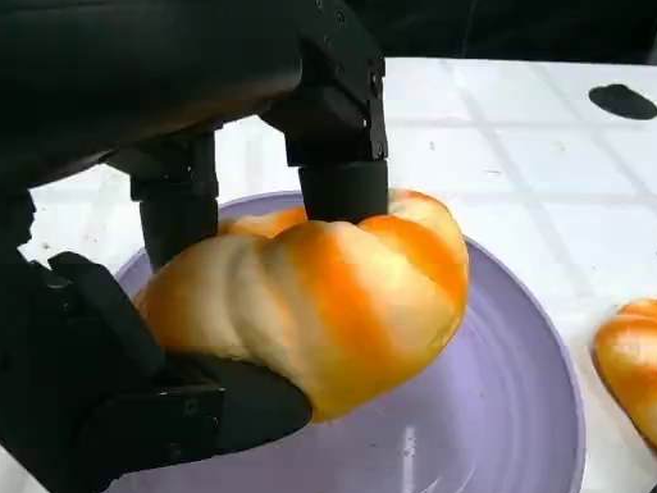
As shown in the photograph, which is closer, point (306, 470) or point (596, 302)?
point (306, 470)

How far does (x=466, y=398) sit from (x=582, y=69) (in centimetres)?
38.8

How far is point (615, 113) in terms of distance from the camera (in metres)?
0.413

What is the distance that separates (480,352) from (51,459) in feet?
0.616

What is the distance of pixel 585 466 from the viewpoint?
0.653 ft

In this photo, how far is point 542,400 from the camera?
0.676 ft

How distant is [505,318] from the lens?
0.234 meters

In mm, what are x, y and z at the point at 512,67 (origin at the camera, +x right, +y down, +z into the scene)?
(170, -167, 464)

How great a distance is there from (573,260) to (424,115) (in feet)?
0.535

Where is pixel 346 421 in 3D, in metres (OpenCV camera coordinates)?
(0.007, 0.070, 0.203)

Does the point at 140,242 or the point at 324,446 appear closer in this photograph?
the point at 324,446

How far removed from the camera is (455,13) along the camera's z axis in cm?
64.2

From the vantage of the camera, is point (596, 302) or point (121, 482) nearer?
point (121, 482)

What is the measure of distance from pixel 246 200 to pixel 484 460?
0.527ft

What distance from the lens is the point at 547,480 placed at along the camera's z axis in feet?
0.596

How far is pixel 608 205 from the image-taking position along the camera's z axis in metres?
0.324

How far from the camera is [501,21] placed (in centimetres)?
65.0

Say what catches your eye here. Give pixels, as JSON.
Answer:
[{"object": "bread roll", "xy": [316, 293]}]
